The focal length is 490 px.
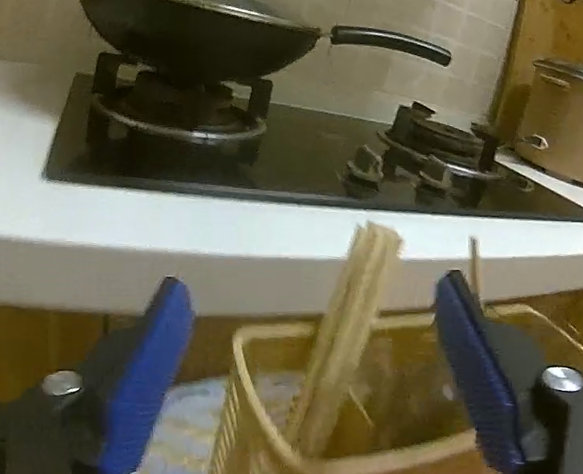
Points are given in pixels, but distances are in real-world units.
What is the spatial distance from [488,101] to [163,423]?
3.516 feet

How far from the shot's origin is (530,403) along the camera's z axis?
0.266 ft

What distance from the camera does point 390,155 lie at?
26.10 inches

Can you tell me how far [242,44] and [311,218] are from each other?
0.201 metres

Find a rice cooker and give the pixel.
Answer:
(579, 129)

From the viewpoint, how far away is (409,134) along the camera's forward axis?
733 millimetres

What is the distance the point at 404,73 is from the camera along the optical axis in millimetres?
982

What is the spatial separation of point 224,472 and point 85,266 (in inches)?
6.26

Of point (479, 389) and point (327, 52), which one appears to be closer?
point (479, 389)

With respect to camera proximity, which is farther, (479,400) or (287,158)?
(287,158)

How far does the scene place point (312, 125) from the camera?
0.734m

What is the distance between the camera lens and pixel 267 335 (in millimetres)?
192

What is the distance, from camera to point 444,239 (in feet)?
1.427

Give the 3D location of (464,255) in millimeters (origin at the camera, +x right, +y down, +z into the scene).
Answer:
(151, 19, 414)

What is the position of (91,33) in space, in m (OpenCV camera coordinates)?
(-0.345, -0.332, 0.730)

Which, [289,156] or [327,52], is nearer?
[289,156]

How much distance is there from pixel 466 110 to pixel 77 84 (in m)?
0.865

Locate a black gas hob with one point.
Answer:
[315,159]

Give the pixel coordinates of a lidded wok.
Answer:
[196, 25]

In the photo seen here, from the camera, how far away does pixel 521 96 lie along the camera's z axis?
1063mm
